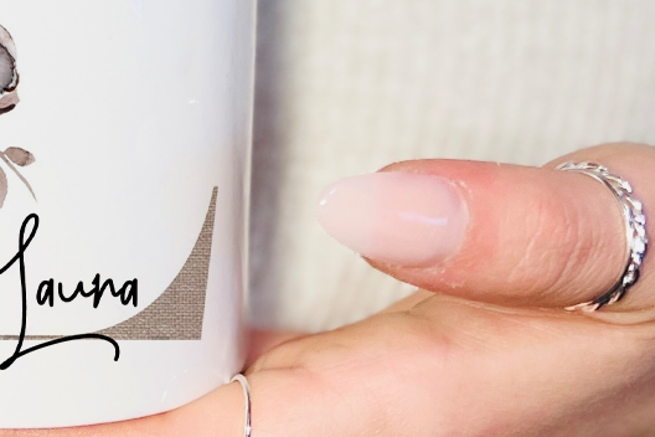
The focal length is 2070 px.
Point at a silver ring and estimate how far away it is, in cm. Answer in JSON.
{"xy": [632, 231], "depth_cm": 31.7}
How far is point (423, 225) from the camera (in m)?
0.302
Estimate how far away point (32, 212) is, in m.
0.295
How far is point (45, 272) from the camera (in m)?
0.297
